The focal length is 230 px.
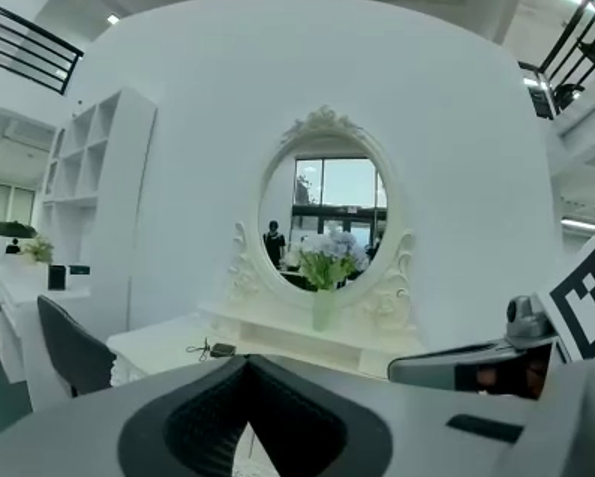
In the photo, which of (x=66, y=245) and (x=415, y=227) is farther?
(x=66, y=245)

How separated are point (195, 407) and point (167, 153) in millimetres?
1291

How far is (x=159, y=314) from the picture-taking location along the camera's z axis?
955 millimetres

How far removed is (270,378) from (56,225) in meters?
1.828

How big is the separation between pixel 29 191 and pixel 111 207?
354.6cm

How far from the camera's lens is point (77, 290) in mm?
771

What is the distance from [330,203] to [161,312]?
3.088 ft

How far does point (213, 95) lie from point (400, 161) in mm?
917

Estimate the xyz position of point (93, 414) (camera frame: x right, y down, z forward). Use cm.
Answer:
(-5.8, 5.5, 3.9)

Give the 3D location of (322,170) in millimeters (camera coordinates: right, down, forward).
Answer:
(98, -251, 842)

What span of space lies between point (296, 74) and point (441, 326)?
3.570ft

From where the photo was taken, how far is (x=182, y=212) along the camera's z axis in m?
0.976

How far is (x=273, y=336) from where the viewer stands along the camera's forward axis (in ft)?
2.411

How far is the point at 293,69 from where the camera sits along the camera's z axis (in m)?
0.880

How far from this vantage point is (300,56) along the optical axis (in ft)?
2.879

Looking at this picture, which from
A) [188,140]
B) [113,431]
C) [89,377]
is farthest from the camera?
[188,140]

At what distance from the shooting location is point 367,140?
2.508 feet

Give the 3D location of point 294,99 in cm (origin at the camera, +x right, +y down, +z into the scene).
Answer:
(0.9, -56.7, 86.6)

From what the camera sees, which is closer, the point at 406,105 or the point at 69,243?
the point at 406,105

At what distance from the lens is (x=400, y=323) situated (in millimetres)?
689

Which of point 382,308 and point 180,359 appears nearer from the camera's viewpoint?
point 180,359

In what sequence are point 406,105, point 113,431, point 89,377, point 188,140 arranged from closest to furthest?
point 113,431 → point 89,377 → point 406,105 → point 188,140

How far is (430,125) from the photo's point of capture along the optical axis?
2.456ft
